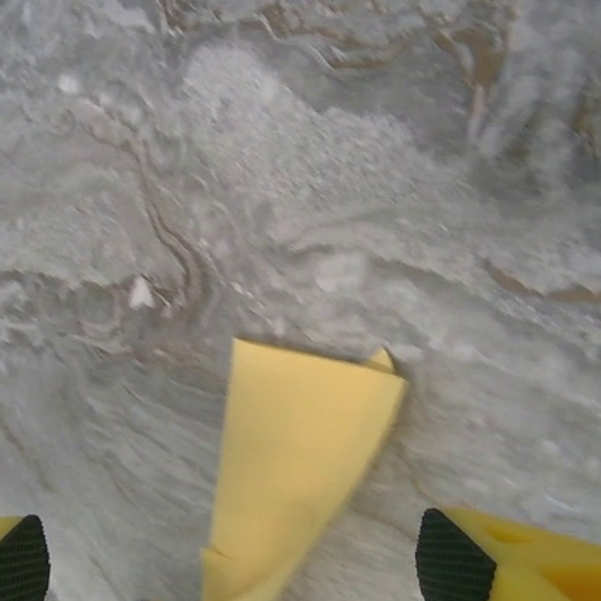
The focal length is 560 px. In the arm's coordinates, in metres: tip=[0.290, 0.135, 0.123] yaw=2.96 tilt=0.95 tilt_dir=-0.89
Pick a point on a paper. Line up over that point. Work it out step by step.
Paper: at (302, 442)
Going straight down, the gripper lands at: (496, 468)
Error right in the image ≈ -0.075 m
Error up in the image ≈ 0.005 m
Image right, in the arm's axes = (cos(yaw), sin(yaw)) = (cos(2.96), sin(2.96)) = (-0.984, 0.181)
Image up, in the arm's axes = (-sin(yaw), cos(yaw)) = (-0.181, -0.984)
Move = error right × image right + error up × image up = -0.075 × (-0.984, 0.181) + 0.005 × (-0.181, -0.984) = (0.073, -0.018) m
New position = tip + move = (0.290, 0.135) + (0.073, -0.018) = (0.363, 0.117) m
Distance to move = √(0.073² + (-0.018)²) = 0.075 m
Already lined up (within 0.02 m)? 0.075 ≥ 0.02, so no
